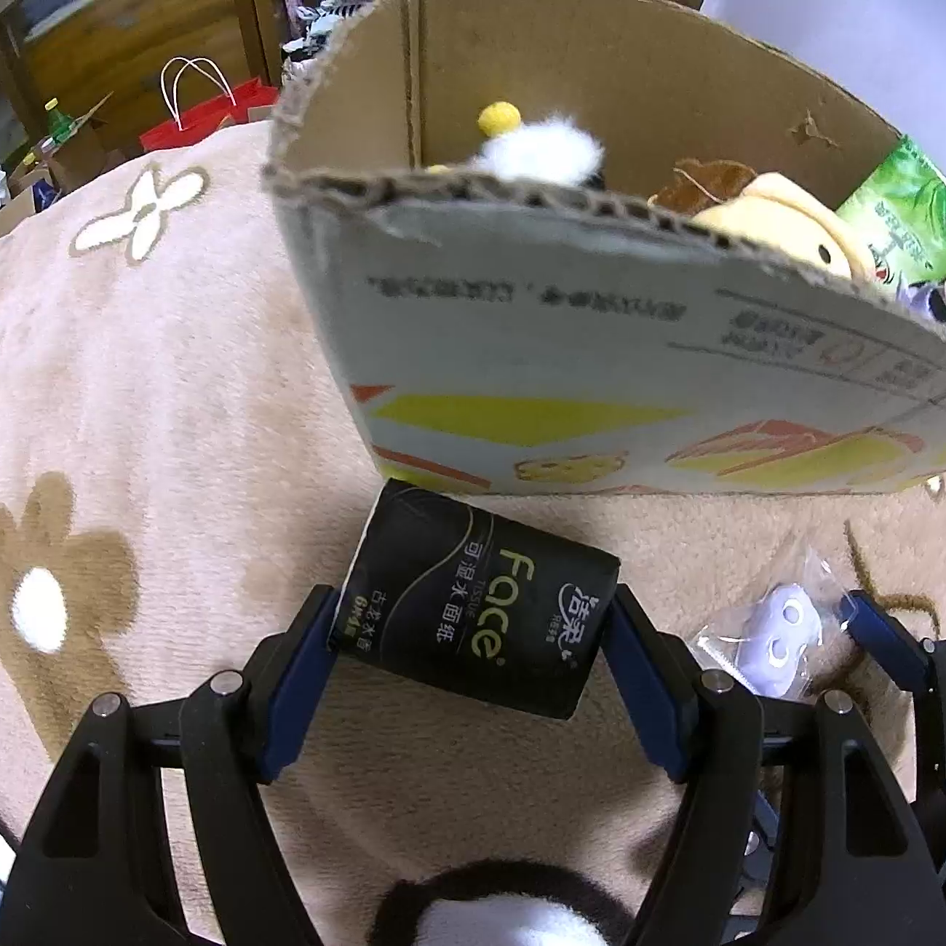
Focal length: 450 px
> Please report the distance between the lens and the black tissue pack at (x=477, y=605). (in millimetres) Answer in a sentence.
The estimated depth of the black tissue pack at (x=477, y=605) from the camera is 98 mm.
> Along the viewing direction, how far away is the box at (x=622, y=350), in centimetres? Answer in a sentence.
Measured from the camera, the box at (x=622, y=350) is 5 cm away.
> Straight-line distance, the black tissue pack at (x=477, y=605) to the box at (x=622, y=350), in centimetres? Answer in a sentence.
The actual distance between the black tissue pack at (x=477, y=605) and the box at (x=622, y=350) is close to 7 cm.
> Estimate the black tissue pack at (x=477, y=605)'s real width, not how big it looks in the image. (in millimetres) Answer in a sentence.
The breadth of the black tissue pack at (x=477, y=605) is about 43 mm.
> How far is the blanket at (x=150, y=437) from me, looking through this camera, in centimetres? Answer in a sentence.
The depth of the blanket at (x=150, y=437) is 13 cm.
